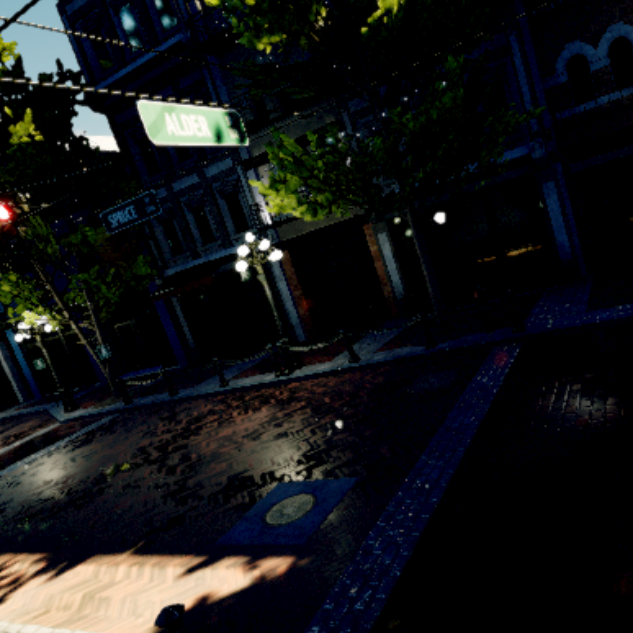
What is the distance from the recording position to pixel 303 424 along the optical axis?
31.9ft

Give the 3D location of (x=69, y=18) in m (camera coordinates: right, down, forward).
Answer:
(-8.36, -10.33, 19.89)

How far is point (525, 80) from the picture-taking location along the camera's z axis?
12473 mm

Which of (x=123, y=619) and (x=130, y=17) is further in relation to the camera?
(x=130, y=17)

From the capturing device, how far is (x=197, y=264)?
19.8 m

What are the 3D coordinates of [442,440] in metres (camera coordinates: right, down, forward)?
(1.74, 1.69, 6.89)

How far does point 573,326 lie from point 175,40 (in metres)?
15.3

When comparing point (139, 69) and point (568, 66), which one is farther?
point (139, 69)

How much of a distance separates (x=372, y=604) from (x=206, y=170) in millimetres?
16716

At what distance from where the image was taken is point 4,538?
9.35 meters

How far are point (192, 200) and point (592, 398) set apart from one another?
16109 millimetres

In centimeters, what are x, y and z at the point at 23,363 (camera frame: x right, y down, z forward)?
(-1351, 229, 2698)

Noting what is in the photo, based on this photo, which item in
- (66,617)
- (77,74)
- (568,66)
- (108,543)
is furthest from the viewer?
(77,74)

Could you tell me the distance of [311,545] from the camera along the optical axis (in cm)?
560

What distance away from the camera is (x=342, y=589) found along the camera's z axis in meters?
4.67

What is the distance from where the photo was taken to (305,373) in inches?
513

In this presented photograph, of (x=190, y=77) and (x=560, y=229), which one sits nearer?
(x=560, y=229)

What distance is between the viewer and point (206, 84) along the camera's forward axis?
17712 millimetres

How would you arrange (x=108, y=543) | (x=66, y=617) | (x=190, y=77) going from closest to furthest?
(x=66, y=617) < (x=108, y=543) < (x=190, y=77)

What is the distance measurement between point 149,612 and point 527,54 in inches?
539

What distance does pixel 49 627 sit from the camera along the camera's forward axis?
5985 millimetres

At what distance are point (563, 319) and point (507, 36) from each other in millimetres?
7358

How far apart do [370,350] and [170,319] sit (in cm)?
1057
